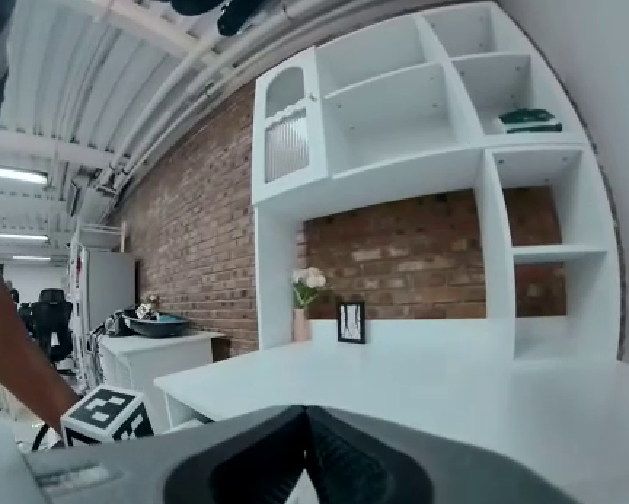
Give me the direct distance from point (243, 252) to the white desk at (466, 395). around 122.0 cm
